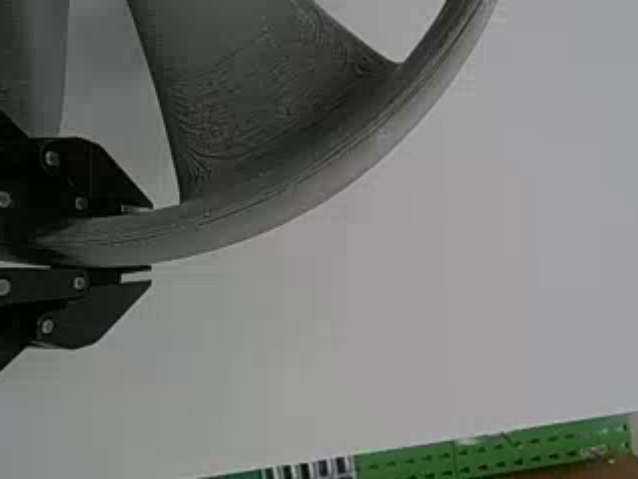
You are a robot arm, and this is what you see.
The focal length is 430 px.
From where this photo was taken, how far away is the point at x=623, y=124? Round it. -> 26 cm
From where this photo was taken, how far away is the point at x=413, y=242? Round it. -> 27 cm
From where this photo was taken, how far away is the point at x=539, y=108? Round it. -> 26 cm
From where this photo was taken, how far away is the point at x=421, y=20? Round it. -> 26 cm
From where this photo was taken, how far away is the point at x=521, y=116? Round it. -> 26 cm
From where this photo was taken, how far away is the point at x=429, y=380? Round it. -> 27 cm
